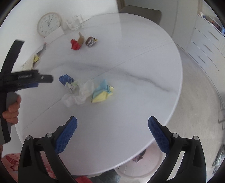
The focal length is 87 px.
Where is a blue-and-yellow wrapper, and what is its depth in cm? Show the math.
Position in the image: (102, 92)
Edge pixels: (93, 103), (109, 86)
Size in pixels = √((109 - 93)² + (103 - 86)²) = 23 px
Actual size ≈ 5.9 cm
Distance = focal length · actual size / size in pixels = 87 · 5.9 / 23 = 22.3 cm
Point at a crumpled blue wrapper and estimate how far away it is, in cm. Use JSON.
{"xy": [65, 79], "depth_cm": 25.0}
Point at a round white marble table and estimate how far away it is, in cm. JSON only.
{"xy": [133, 59], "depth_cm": 26.8}
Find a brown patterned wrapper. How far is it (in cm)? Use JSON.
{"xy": [91, 40], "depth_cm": 33.6}
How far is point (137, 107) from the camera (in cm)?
20.3
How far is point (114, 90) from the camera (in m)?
0.234
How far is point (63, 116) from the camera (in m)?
0.227
